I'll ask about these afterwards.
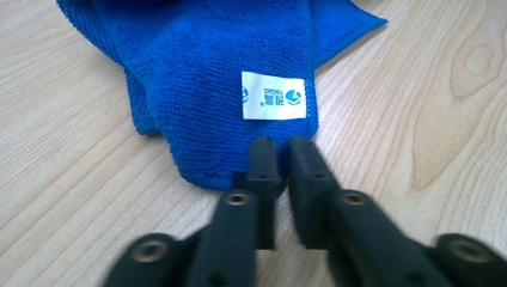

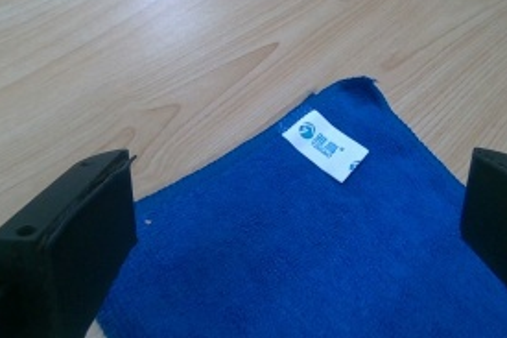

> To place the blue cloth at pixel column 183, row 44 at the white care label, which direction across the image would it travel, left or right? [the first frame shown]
right
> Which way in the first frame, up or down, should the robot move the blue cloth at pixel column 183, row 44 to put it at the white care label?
down
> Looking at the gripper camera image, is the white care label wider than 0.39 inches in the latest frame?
yes
